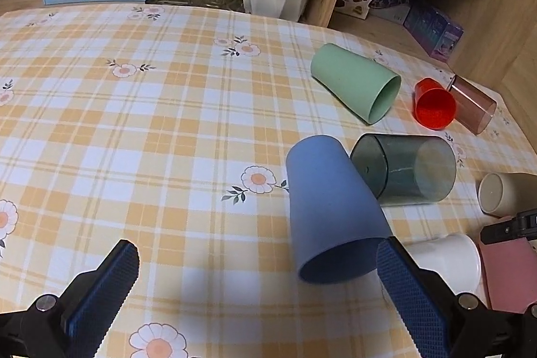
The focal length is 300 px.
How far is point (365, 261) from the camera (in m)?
0.21
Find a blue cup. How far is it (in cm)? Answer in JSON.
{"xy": [339, 225], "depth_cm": 17.5}
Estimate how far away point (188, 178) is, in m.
0.26
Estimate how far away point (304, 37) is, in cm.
48.4
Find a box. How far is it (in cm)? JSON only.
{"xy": [438, 34], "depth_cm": 62.5}
